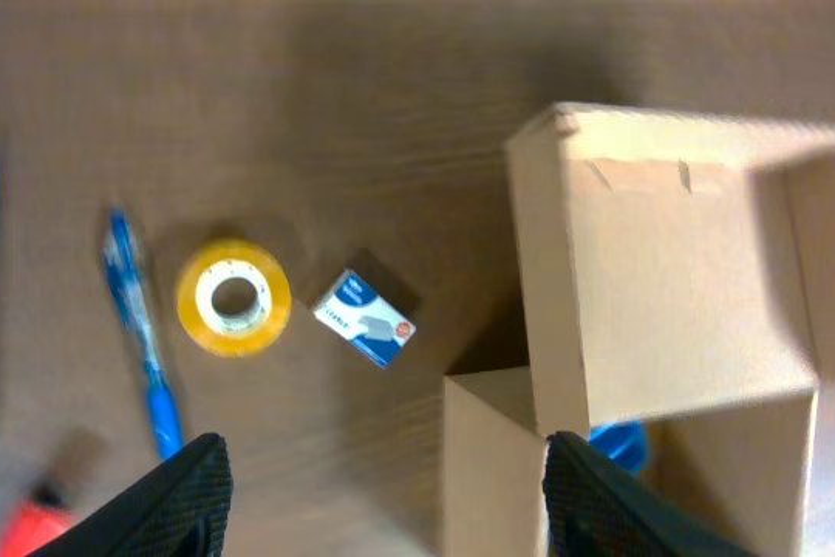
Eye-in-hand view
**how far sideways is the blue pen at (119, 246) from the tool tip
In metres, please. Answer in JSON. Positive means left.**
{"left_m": 0.131}

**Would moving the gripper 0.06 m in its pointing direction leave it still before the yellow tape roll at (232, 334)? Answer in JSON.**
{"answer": true}

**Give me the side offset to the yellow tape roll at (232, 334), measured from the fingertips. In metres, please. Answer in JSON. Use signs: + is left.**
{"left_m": 0.080}

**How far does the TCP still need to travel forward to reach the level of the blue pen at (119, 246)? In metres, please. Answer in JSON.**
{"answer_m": 0.151}

